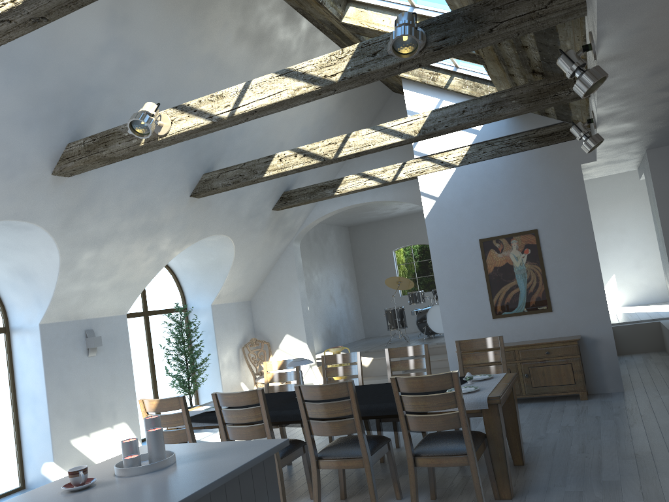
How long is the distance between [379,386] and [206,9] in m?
3.85

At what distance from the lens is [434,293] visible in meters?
12.4

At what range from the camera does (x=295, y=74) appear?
4271 mm

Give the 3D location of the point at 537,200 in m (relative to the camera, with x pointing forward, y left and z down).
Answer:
(7.30, -2.56, -0.64)

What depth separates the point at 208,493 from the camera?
2.55 meters

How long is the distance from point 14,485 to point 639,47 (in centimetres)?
729

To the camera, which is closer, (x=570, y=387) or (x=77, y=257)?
(x=77, y=257)

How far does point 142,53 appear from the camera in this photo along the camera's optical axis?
5.21 meters

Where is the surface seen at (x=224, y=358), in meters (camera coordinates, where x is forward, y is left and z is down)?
(9.51, 1.81, 1.76)

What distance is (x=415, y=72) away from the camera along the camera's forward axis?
7.87 m

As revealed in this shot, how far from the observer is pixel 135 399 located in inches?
300

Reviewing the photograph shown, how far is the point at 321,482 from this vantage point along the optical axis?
5163 mm

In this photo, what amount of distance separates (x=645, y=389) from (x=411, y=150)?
4.75 m

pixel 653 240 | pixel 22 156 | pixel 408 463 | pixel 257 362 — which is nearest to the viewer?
pixel 408 463

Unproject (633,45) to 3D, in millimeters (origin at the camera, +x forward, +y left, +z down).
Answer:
(3356, -1731, -1190)

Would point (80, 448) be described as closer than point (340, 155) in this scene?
No

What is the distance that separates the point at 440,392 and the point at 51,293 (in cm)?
442

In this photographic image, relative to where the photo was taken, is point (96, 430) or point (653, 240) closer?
point (96, 430)

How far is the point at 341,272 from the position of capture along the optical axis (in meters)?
14.4

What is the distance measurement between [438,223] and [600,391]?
9.41 ft

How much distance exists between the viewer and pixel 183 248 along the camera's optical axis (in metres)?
7.76

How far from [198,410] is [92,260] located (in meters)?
2.23

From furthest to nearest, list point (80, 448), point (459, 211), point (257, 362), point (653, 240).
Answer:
point (653, 240)
point (257, 362)
point (459, 211)
point (80, 448)
